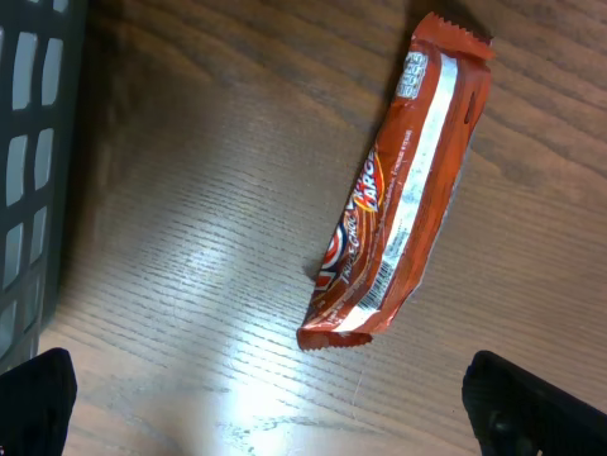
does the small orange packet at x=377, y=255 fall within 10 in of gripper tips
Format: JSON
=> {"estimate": true}
